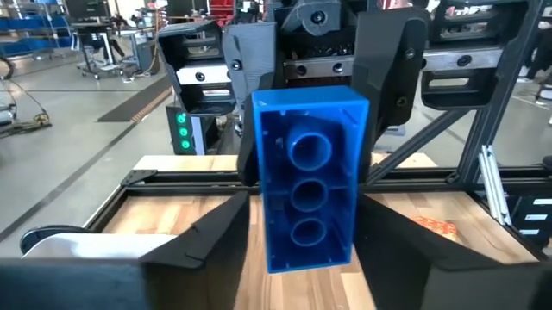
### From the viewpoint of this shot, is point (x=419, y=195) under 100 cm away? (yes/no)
Yes.

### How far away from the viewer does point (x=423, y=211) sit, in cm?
Roughly 54.0 cm from the viewpoint.

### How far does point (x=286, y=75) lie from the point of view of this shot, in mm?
It's 150 mm away.

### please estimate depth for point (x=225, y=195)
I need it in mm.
Somewhere near 593 mm.

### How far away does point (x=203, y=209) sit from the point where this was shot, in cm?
About 55.3 cm.

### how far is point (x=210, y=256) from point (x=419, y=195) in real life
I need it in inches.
It comes to 24.1 in.

